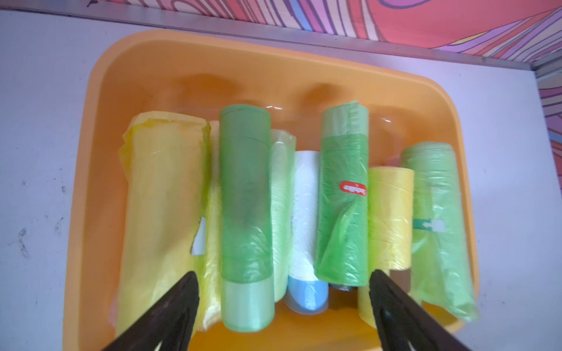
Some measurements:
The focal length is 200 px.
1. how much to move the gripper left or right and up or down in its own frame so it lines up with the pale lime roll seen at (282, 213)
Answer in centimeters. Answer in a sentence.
To center the pale lime roll seen at (282, 213) on the tool axis, the gripper moves 0.1 cm to the right and 2.5 cm down.
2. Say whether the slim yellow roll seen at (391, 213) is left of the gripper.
no
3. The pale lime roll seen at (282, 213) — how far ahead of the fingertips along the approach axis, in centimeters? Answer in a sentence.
Along where the gripper points, the separation between its tips and the pale lime roll seen at (282, 213) is 8.4 cm.
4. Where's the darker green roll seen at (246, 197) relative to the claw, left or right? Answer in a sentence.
Compared with the jaws, the darker green roll seen at (246, 197) is off to the left.
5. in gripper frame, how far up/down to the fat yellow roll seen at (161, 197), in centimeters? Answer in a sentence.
The gripper's vertical error to the fat yellow roll seen at (161, 197), expressed in its own frame, is 2.2 cm up.
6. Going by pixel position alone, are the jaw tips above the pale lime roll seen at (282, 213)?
No.
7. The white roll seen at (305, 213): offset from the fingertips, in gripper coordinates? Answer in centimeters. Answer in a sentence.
Using the gripper's own axes, the move from the fingertips to the white roll seen at (305, 213) is 2.3 cm to the right, 3.2 cm down and 9.2 cm forward.
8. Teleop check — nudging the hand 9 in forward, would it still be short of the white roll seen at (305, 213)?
no
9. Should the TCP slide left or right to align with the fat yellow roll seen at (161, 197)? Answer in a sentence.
In this image, the fat yellow roll seen at (161, 197) sits on the gripper's left.
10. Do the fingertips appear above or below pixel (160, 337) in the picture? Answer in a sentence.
In the picture, the fingertips are above pixel (160, 337).
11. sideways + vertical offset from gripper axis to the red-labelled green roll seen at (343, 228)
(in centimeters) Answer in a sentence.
The alignment correction needed for the red-labelled green roll seen at (343, 228) in the gripper frame is 5.0 cm to the right and 2.2 cm down.
